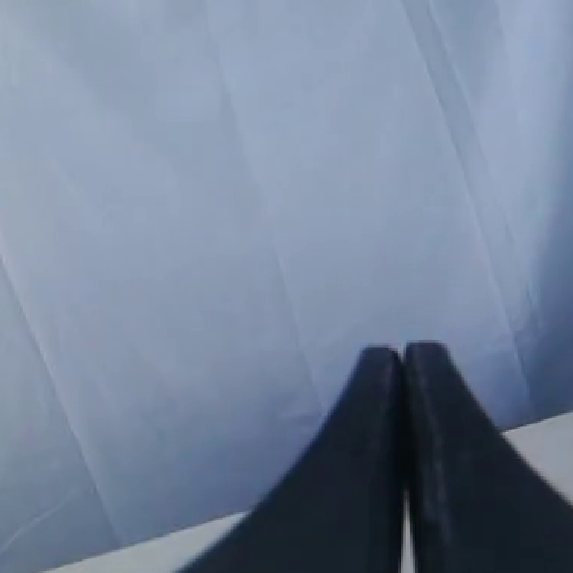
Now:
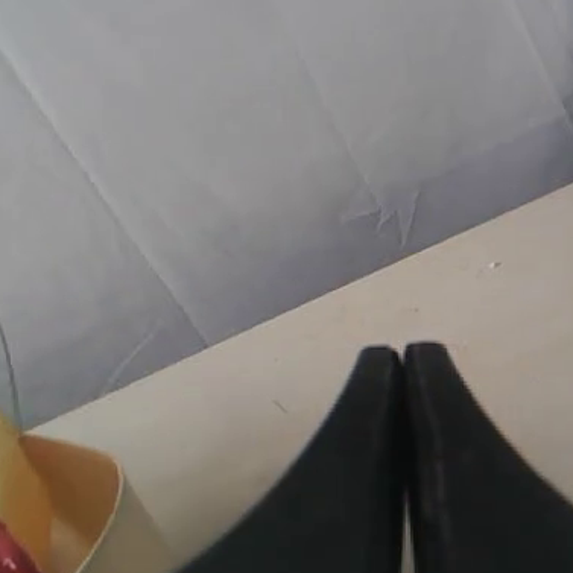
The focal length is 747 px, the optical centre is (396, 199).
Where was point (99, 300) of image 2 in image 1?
[10, 463]
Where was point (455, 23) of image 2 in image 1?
[427, 250]
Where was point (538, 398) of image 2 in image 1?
out of view
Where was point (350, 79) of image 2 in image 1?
[318, 285]
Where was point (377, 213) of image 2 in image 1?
[318, 414]
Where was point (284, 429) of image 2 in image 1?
out of view
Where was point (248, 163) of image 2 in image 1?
[201, 348]
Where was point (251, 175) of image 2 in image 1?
[201, 360]
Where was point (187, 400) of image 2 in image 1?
out of view
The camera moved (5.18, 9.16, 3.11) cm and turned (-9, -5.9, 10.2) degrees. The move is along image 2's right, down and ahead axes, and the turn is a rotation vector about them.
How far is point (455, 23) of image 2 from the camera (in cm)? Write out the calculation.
In image 1: (427, 250)
Lens distortion: small
With the camera's turn undone = (427, 250) rotated by (9, 5.9, -10.2) degrees = (503, 120)
Parallax in y = 120 - 23 = 97 px
Pixels from centre = 120 - 199 = -79 px
Depth = (focal length * move down - pixels from centre * move ahead) / parallax = (747 * 9.16 - (-79) * 3.11) / 97 = (6842.52 - (-245.69)) / 97 = 7088.21 / 97 = 73.1 cm
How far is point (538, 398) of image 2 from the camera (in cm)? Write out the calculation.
In image 1: out of view, so can't triangulate
Depth: about 48.5 cm
